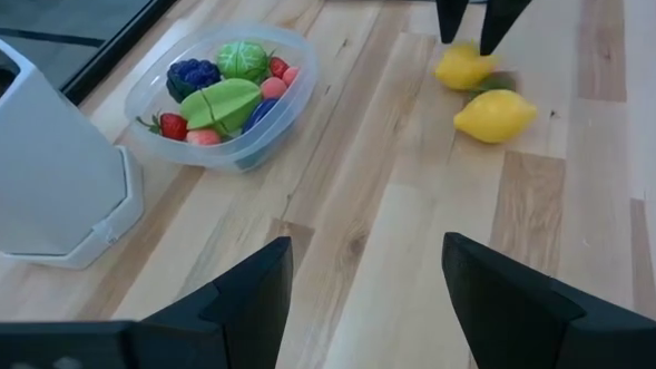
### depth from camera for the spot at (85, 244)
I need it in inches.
Roughly 12.0 in from the viewpoint.

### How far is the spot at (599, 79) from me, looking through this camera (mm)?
Close to 328 mm.

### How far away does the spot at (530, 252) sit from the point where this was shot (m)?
It's 0.255 m away.

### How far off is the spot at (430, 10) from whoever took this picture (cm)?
Close to 42.9 cm.

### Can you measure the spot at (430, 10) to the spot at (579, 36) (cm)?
Close to 16.0 cm.

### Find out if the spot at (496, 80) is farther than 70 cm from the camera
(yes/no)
No.

